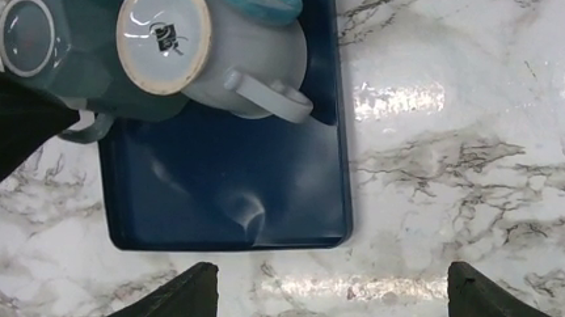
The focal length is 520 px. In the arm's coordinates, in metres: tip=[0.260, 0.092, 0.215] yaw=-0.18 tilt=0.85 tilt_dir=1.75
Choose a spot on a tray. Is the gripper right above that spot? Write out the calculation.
Tray: at (232, 205)
Where the gripper would land: (458, 208)
Offset right in the picture ≈ -0.170 m
Offset up in the picture ≈ -0.002 m
Picture right, in the arm's axes = (cos(yaw), sin(yaw)) = (cos(-0.18), sin(-0.18)) = (0.984, -0.179)
Picture up, in the arm's axes = (-sin(yaw), cos(yaw)) = (0.179, 0.984)
Move = offset right × picture right + offset up × picture up = -0.170 × (0.984, -0.179) + (-0.002) × (0.179, 0.984) = (-0.168, 0.028) m
New position = tip + move = (0.260, 0.092) + (-0.168, 0.028) = (0.092, 0.120) m
Length of the move = √((-0.168)² + 0.028²) = 0.170 m
Lined up (within 0.02 m)? 0.170 ≥ 0.02, so no
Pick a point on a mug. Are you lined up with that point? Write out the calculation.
Mug: at (33, 34)
Where the gripper would land: (458, 208)
Offset right in the picture ≈ -0.229 m
Offset up in the picture ≈ 0.109 m
Picture right, in the arm's axes = (cos(yaw), sin(yaw)) = (cos(-0.18), sin(-0.18)) = (0.984, -0.179)
Picture up, in the arm's axes = (-sin(yaw), cos(yaw)) = (0.179, 0.984)
Move = offset right × picture right + offset up × picture up = -0.229 × (0.984, -0.179) + 0.109 × (0.179, 0.984) = (-0.206, 0.148) m
New position = tip + move = (0.260, 0.092) + (-0.206, 0.148) = (0.054, 0.240) m
Length of the move = √((-0.206)² + 0.148²) = 0.254 m
Lined up (within 0.02 m)? 0.254 ≥ 0.02, so no
